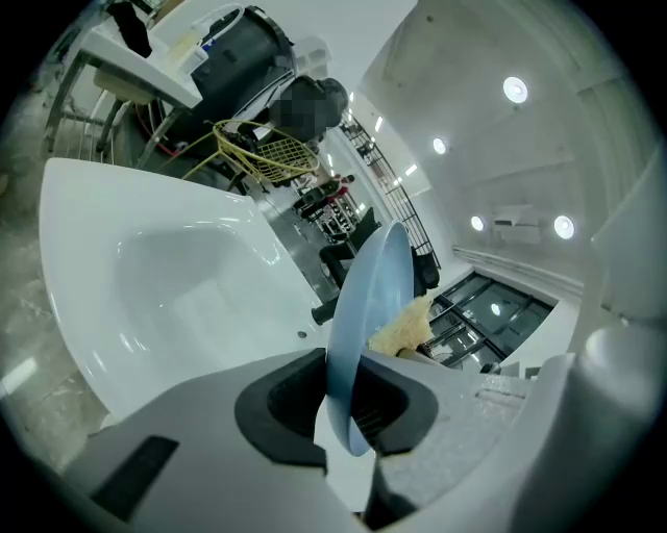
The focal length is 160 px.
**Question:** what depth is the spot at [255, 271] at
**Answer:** roughly 29.4 centimetres

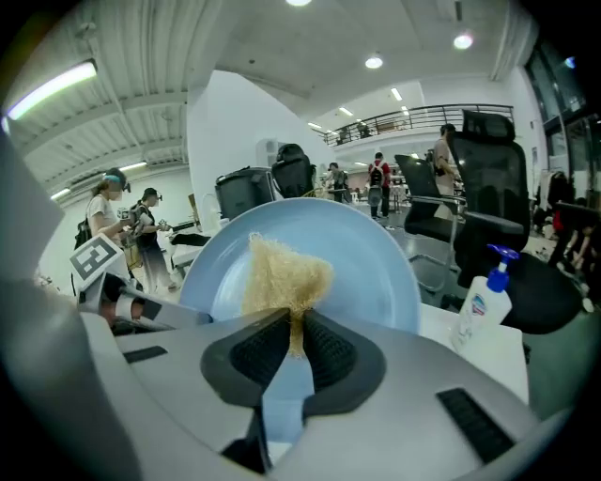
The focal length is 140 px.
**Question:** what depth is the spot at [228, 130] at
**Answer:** roughly 192.1 centimetres

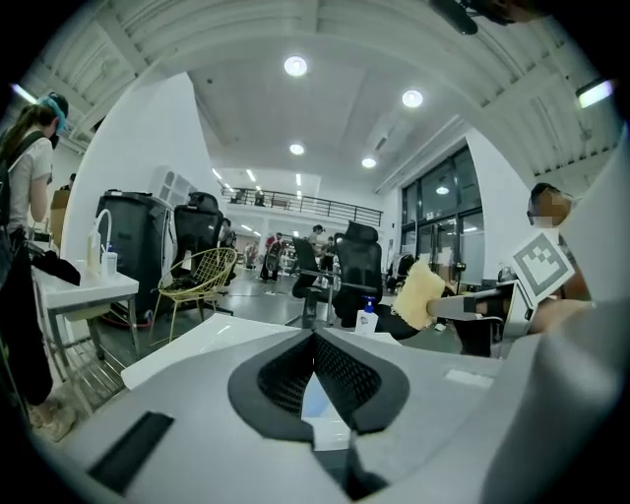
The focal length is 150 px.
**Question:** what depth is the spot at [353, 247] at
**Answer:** roughly 118.2 centimetres

